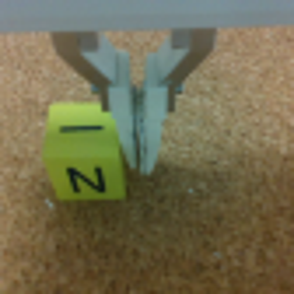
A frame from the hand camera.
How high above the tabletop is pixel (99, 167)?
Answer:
About 29 mm
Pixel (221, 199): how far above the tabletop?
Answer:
About 0 mm
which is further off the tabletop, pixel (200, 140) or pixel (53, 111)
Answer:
Pixel (53, 111)
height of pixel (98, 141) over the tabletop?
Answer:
About 37 mm
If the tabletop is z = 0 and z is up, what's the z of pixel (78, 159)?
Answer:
About 35 mm
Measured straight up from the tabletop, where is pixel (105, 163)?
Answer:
About 31 mm
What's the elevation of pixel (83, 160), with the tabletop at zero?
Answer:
About 34 mm
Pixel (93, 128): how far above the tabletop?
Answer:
About 38 mm
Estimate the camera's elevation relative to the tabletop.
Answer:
About 162 mm
